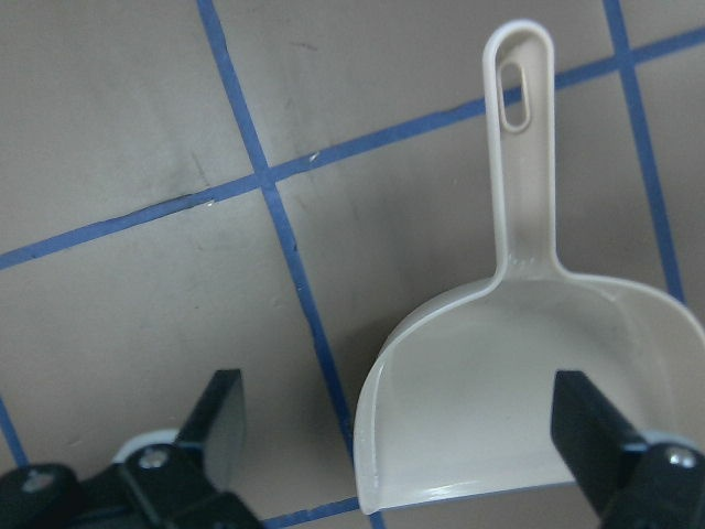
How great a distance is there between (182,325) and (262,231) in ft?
0.28

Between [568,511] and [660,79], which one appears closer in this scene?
[660,79]

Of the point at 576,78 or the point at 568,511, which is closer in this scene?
the point at 576,78

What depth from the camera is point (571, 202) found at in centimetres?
32.8

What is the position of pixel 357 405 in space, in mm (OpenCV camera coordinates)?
(0, 96, 344)

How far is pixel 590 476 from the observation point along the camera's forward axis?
11.9cm

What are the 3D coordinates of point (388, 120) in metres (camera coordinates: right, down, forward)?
(0.020, -0.091, 0.325)

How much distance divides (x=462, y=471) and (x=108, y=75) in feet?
1.15

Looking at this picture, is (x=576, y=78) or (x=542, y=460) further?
(x=542, y=460)

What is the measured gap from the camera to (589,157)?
0.33 meters

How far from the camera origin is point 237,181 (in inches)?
13.03

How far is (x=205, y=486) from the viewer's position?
0.303 ft

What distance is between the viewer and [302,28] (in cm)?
32.1

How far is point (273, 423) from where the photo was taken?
34.7cm

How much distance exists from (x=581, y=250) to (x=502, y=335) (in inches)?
2.94

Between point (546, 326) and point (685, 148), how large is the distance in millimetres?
143

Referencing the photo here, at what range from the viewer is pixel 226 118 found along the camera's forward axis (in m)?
0.33

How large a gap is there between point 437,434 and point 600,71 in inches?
10.14

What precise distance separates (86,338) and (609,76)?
382mm

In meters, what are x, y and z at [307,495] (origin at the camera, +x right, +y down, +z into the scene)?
(-0.034, 0.160, 0.350)

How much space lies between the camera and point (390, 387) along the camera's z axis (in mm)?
342
